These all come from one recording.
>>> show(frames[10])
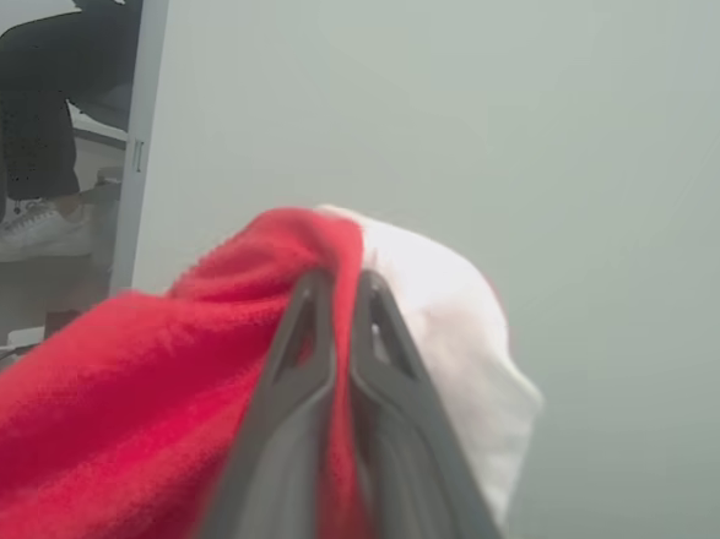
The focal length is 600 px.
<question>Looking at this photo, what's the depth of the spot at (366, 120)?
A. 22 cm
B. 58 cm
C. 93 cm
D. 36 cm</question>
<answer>B.</answer>
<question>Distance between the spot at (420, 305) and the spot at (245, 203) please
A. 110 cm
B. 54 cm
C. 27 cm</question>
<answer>B.</answer>
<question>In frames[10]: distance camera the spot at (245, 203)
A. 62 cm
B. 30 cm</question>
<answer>A.</answer>
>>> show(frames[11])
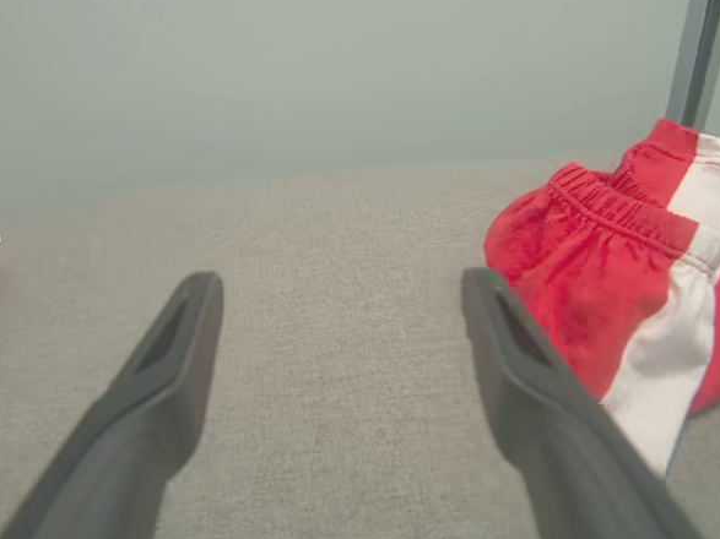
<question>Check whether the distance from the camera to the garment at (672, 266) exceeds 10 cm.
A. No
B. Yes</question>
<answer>B.</answer>
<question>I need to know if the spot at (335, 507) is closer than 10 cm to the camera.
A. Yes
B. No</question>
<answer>B.</answer>
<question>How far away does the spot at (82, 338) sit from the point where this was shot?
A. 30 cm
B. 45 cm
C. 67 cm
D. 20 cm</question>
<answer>A.</answer>
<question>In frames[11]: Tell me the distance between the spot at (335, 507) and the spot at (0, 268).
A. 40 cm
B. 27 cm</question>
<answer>B.</answer>
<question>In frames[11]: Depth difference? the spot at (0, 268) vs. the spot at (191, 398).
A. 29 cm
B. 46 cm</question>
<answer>A.</answer>
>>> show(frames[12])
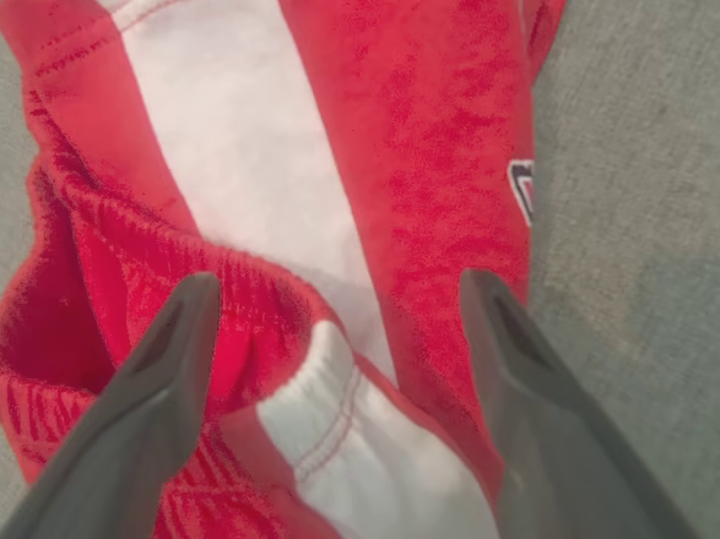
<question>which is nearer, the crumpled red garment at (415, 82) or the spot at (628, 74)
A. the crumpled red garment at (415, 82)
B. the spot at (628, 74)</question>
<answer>A.</answer>
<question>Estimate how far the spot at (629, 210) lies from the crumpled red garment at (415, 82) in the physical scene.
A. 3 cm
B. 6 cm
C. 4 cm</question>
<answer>B.</answer>
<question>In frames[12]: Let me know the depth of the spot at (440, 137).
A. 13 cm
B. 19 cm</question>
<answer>A.</answer>
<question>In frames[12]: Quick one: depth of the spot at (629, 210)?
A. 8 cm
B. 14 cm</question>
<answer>B.</answer>
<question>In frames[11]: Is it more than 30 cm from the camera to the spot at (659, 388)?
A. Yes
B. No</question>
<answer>B.</answer>
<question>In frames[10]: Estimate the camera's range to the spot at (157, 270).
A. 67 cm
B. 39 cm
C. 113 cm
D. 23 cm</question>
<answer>A.</answer>
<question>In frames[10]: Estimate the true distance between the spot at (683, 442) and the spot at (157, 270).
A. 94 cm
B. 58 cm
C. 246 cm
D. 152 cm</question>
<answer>B.</answer>
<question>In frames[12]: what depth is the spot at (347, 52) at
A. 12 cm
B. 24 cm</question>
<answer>A.</answer>
